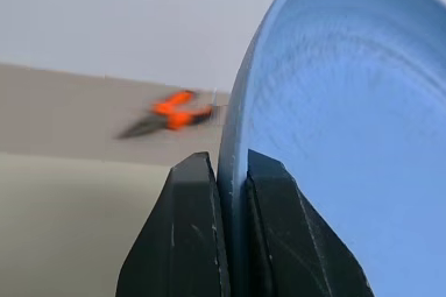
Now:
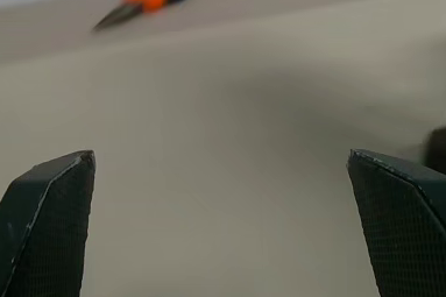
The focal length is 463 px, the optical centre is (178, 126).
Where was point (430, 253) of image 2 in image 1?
on the gripper
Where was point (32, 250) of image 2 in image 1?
on the gripper
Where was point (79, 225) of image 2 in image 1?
on the gripper
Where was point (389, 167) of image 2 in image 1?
on the gripper
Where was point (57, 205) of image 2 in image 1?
on the gripper
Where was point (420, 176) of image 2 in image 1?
on the gripper
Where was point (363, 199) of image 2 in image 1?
on the gripper
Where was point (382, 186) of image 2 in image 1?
on the gripper
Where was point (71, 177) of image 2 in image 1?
on the gripper
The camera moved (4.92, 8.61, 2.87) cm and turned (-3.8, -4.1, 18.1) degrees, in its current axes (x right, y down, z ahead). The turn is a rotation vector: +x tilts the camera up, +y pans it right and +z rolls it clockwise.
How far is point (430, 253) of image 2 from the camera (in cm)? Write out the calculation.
Same point in image 1: it moves with the camera, so can't triangulate
Depth ≈ 7.0 cm
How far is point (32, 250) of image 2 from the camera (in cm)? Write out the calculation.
Same point in image 1: it moves with the camera, so can't triangulate
Depth ≈ 6.6 cm
